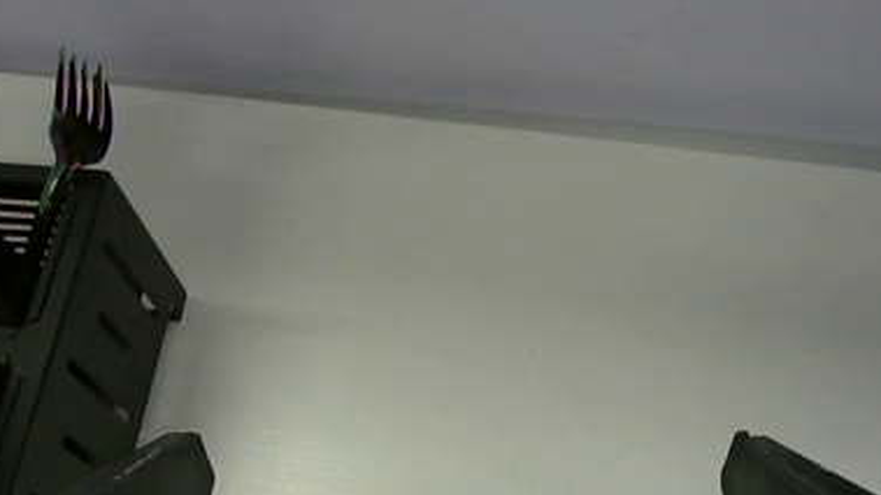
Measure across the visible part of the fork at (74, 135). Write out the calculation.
True size ≈ 2.8 cm
Edges: (50, 132), (110, 140)
Size in pixels = √((110 - 50)² + (140 - 132)²) = 61 px
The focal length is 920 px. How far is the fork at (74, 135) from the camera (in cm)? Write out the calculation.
Depth = focal length × true size / size in pixels = 920 × 2.8 / 61 = 42.2 cm
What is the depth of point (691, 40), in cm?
53.0
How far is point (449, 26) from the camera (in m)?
0.55
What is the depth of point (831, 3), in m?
0.49
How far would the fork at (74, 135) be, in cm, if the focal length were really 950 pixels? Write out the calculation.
Depth = focal length × true size / size in pixels = 950 × 2.8 / 61 = 43.6 cm
